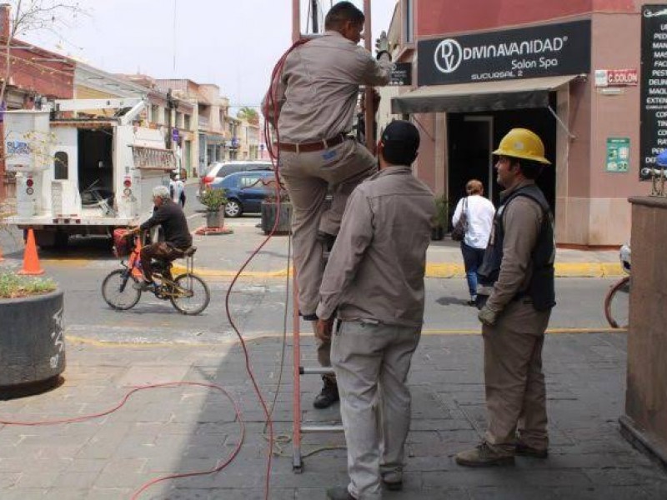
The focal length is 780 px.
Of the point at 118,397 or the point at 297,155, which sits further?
the point at 118,397

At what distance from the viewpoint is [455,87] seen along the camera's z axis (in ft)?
55.7

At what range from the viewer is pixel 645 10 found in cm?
1466

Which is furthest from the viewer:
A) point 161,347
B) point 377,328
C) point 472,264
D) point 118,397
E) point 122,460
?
point 472,264

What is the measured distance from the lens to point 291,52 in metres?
4.32

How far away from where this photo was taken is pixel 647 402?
14.9 ft

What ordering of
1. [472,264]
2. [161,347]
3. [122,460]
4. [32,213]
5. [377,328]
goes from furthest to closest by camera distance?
1. [32,213]
2. [472,264]
3. [161,347]
4. [122,460]
5. [377,328]

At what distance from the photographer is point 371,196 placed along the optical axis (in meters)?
3.79

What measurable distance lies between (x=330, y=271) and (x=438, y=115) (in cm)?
1440

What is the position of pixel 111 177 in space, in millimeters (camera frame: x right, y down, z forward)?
(-4863, -1578, 17031)

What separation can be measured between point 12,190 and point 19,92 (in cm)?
689

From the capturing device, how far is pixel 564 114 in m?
15.4

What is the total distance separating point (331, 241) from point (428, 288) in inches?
310

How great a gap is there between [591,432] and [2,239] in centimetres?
1609

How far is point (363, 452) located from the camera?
379 cm

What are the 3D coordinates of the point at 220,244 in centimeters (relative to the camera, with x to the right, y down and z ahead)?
(-249, -12, 1717)

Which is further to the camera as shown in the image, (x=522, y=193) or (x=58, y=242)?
(x=58, y=242)

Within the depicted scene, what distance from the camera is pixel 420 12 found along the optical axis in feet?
57.1

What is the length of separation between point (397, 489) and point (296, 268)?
4.63ft

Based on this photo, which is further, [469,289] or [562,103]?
[562,103]

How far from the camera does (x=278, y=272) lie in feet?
44.1

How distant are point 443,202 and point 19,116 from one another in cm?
891

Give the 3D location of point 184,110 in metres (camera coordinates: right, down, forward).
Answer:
(-12.04, -11.29, 62.94)
